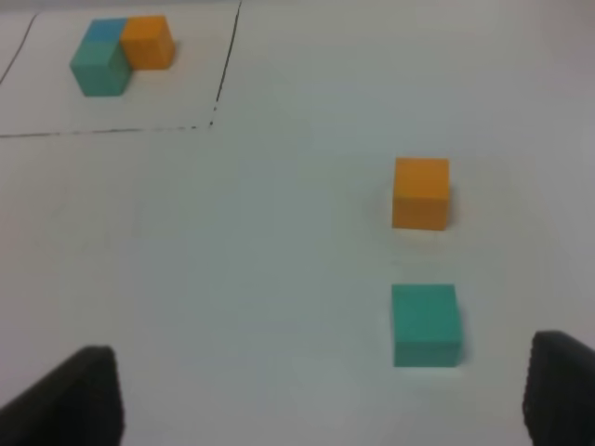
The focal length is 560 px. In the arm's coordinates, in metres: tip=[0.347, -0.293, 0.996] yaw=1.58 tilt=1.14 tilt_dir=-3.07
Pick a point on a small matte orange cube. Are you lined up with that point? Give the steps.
Small matte orange cube: at (420, 192)
Going straight down, the gripper lands: below the image
Gap right in the image ≈ 0.071 m
Gap up in the image ≈ 0.234 m
Image right, in the arm's axes = (cos(yaw), sin(yaw)) = (cos(1.58), sin(1.58)) = (-0.009, 1.000)
Image up, in the arm's axes = (-sin(yaw), cos(yaw)) = (-1.000, -0.009)
Move = gap right × image right + gap up × image up = 0.071 × (-0.009, 1.000) + 0.234 × (-1.000, -0.009) = (-0.235, 0.069) m
Goal = tip + move = (0.347, -0.293) + (-0.235, 0.069) = (0.112, -0.224) m
Length of the move = √((-0.235)² + 0.069²) = 0.245 m
Lined up (within 0.02 m)? 0.245 ≥ 0.02, so no
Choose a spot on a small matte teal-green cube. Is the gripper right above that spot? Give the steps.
Small matte teal-green cube: at (425, 323)
Going straight down, the gripper lands: below the image
Gap right in the image ≈ 0.057 m
Gap up in the image ≈ 0.128 m
Image right, in the arm's axes = (cos(yaw), sin(yaw)) = (cos(1.58), sin(1.58)) = (-0.009, 1.000)
Image up, in the arm's axes = (-sin(yaw), cos(yaw)) = (-1.000, -0.009)
Move = gap right × image right + gap up × image up = 0.057 × (-0.009, 1.000) + 0.128 × (-1.000, -0.009) = (-0.129, 0.056) m
Goal = tip + move = (0.347, -0.293) + (-0.129, 0.056) = (0.218, -0.237) m
Length of the move = √((-0.129)² + 0.056²) = 0.141 m
Lined up (within 0.02 m)? 0.141 ≥ 0.02, so no
